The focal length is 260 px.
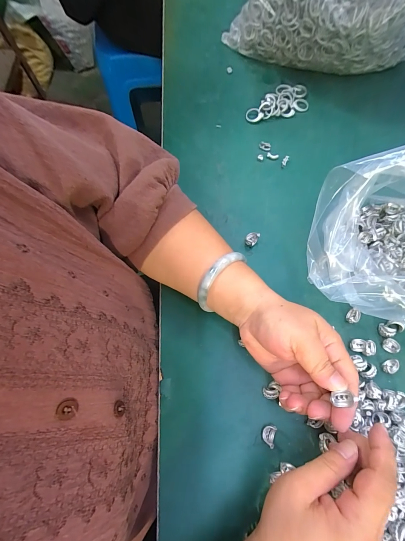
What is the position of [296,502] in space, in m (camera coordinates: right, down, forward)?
(0.063, 0.156, 0.135)

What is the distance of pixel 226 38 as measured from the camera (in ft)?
1.617

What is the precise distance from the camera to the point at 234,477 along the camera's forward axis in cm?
21.2

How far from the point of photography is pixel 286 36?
1.362 ft

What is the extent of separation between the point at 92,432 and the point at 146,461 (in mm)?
97

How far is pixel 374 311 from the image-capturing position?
0.228 m

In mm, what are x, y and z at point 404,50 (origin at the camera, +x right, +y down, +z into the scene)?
(317, -324, 430)

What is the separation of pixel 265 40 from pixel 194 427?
53.8 cm

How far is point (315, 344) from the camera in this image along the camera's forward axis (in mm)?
179

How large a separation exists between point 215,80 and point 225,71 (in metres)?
0.022

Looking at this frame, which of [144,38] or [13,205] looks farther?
[144,38]

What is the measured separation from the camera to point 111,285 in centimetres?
24.7

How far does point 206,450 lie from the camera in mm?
226

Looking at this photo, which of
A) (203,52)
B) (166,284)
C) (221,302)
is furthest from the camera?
(203,52)

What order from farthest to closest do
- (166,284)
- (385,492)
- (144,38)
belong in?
(144,38), (166,284), (385,492)

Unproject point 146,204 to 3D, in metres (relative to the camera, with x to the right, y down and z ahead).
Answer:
(-0.045, -0.050, 0.251)

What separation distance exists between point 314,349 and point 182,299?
164mm

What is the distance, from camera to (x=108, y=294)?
233mm

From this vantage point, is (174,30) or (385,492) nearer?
(385,492)

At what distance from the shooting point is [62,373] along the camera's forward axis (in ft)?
0.564

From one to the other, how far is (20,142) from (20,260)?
0.254 feet

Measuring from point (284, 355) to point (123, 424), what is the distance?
140 millimetres

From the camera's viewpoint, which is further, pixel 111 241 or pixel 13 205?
pixel 111 241
